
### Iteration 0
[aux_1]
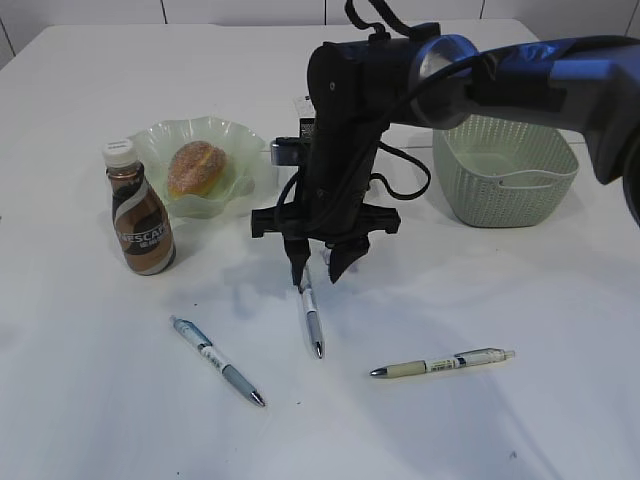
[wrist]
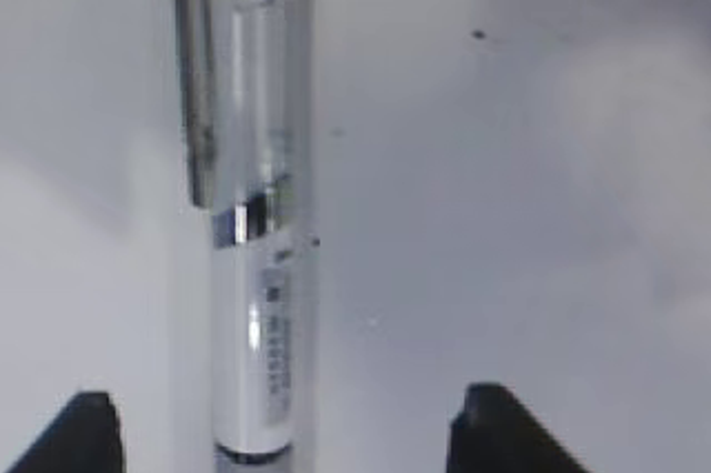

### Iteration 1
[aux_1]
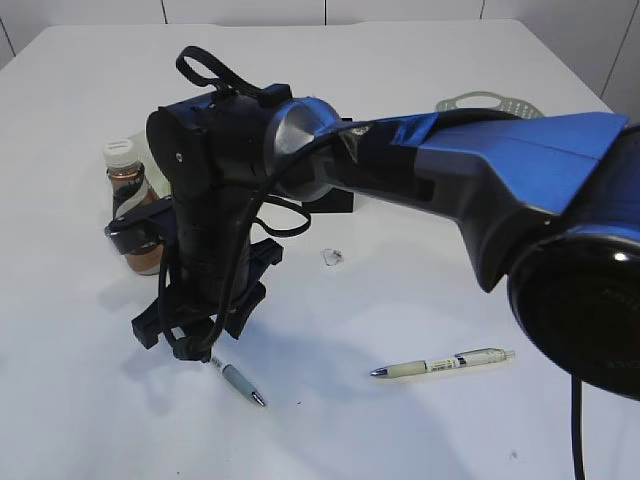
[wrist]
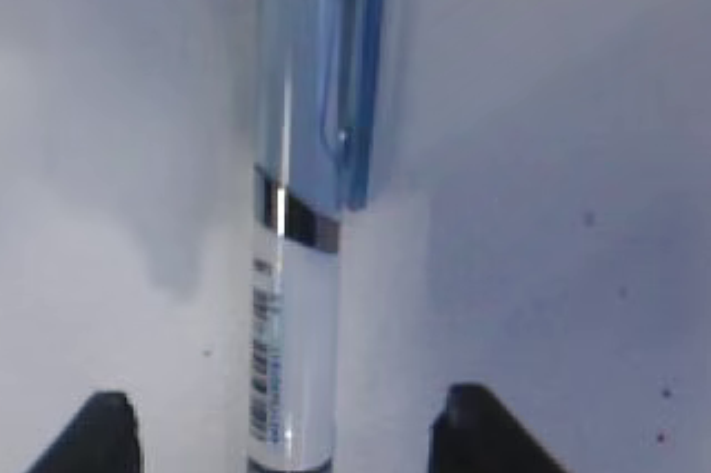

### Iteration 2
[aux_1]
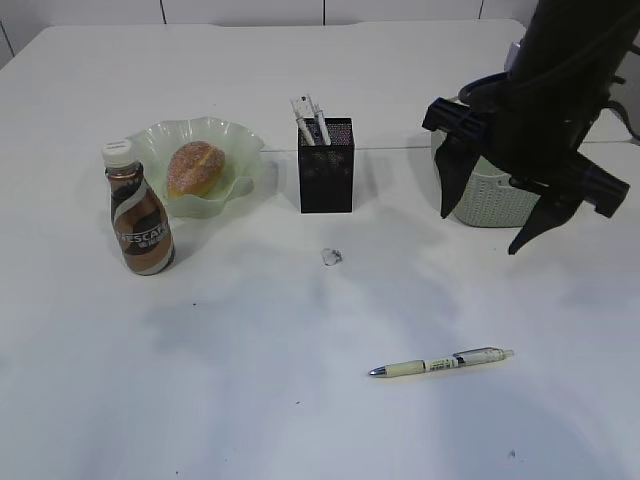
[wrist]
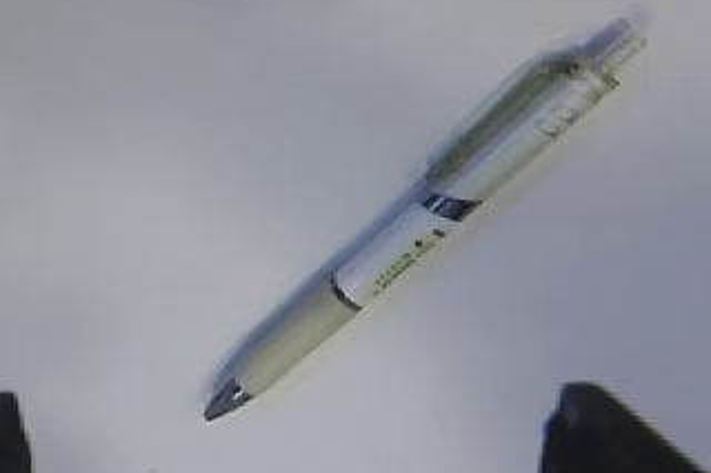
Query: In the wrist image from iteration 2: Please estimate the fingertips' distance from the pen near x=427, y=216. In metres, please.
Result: 0.150 m
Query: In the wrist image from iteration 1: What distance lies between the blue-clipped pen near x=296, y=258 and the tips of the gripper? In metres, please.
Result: 0.024 m
